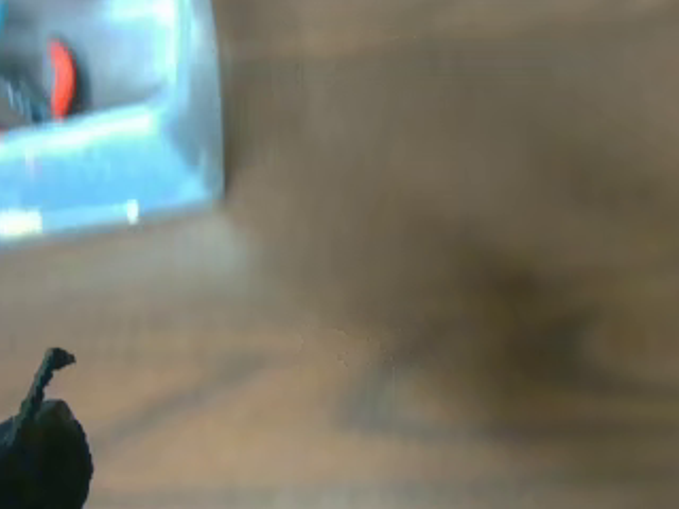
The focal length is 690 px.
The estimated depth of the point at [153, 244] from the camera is 14.8in.
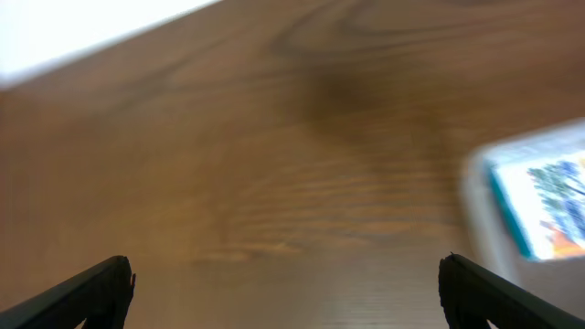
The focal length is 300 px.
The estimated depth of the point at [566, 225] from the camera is 8.4in.
